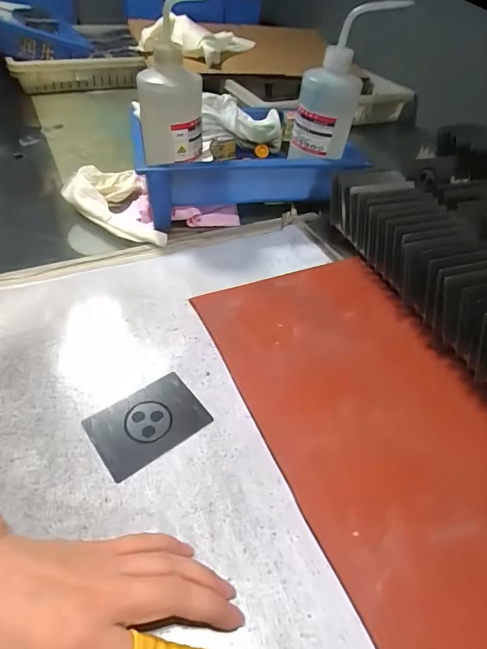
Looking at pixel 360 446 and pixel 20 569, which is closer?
pixel 20 569

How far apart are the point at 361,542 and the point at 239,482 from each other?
0.295ft

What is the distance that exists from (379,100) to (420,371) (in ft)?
2.352

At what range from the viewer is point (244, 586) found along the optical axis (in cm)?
25.3

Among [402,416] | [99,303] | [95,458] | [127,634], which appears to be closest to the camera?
[127,634]

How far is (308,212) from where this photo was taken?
57.8 centimetres

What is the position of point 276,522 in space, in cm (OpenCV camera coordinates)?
(2.3, 13.7, 28.1)

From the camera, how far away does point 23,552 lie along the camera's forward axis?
0.219 metres

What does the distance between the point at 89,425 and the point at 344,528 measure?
20.4cm

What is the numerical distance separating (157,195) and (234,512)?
380 millimetres

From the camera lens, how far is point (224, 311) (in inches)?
16.31

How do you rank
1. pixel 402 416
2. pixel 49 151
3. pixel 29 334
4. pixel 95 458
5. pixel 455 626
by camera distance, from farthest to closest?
pixel 49 151 → pixel 29 334 → pixel 402 416 → pixel 95 458 → pixel 455 626

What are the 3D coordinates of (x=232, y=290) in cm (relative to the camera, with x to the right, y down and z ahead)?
(-1.2, -3.8, 44.1)

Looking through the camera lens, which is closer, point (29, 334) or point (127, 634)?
point (127, 634)

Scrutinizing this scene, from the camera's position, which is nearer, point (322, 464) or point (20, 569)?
point (20, 569)

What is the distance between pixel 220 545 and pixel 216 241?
359 millimetres

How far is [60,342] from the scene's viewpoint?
0.376m

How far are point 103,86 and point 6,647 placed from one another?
3.588 ft

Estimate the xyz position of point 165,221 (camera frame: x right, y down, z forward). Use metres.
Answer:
(-0.107, -0.139, 0.540)

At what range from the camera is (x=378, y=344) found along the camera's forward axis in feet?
1.300

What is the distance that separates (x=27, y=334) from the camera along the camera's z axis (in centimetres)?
37.9

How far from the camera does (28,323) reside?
38.7 cm

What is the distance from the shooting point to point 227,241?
521 mm
